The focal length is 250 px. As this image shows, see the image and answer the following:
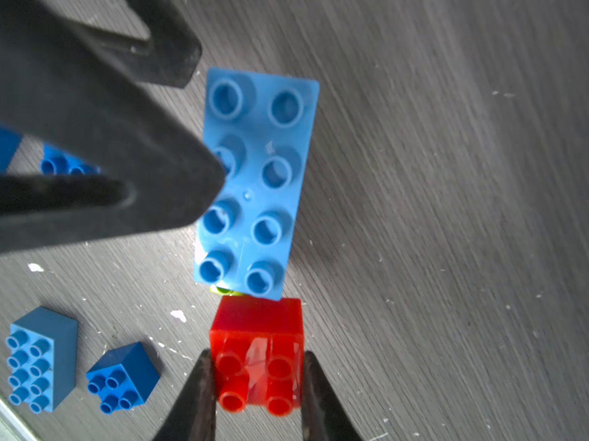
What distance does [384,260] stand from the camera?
138 millimetres

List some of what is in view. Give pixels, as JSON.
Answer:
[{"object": "lime green brick", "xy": [222, 291]}]

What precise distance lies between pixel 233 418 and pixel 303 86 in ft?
0.664

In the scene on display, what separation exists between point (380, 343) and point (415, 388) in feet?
0.119

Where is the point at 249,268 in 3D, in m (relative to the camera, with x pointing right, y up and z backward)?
(-0.013, -0.013, -0.069)

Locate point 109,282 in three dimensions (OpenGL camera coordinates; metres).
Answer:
(-0.122, -0.038, -0.151)

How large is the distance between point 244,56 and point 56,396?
24.5cm

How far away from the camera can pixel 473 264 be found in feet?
0.450

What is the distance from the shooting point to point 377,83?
0.118 m

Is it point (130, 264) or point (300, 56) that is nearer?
point (300, 56)

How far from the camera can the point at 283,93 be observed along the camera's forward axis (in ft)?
0.199

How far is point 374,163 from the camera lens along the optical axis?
0.414 feet

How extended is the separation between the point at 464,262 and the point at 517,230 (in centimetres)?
2.6

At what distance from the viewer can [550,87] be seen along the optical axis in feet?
0.382

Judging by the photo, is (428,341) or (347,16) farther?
(428,341)

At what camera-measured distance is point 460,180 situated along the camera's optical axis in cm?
12.7

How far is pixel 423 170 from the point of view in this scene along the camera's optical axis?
12.6cm
